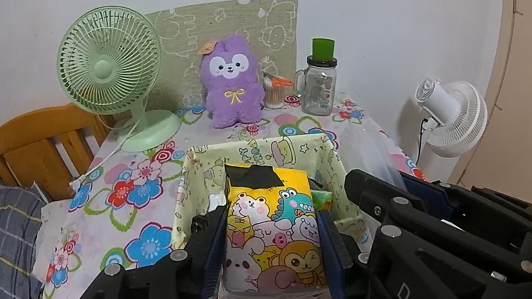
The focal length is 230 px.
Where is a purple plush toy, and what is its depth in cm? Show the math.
Location: (232, 81)
Edge pixels: (203, 86), (258, 76)
Size in the image = sqrt((258 - 203)^2 + (86 - 76)^2) = 56 px
Actual size: about 12.8 cm
Depth = focal length * actual size / size in the image = 230 * 12.8 / 56 = 52.6 cm
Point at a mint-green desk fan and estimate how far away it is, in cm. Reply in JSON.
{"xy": [109, 68], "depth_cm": 29.9}
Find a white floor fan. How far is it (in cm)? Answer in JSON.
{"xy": [450, 116], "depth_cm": 57.4}
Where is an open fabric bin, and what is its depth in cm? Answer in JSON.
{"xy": [260, 150], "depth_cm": 31.1}
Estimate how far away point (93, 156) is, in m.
0.612
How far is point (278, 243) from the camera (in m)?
0.094
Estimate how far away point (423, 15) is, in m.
0.551
